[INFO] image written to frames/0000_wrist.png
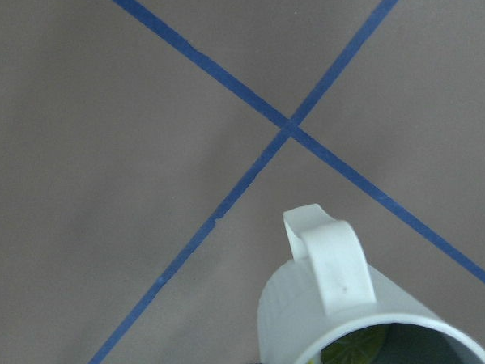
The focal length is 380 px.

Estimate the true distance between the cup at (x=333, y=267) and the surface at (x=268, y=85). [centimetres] 19.1cm
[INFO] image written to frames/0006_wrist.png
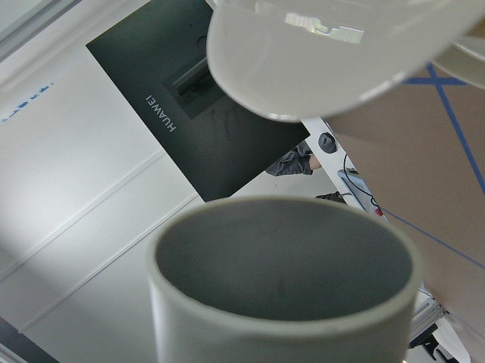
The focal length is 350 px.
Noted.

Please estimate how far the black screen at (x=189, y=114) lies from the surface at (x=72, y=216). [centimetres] 214.9cm
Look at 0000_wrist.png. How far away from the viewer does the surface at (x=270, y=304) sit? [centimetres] 16.5cm
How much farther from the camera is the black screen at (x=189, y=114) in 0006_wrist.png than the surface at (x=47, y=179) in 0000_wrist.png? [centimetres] 56.5cm
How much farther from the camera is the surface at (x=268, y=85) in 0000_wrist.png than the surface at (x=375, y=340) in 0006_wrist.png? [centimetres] 19.8cm
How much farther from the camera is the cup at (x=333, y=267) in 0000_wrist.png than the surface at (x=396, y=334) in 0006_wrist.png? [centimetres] 3.1cm
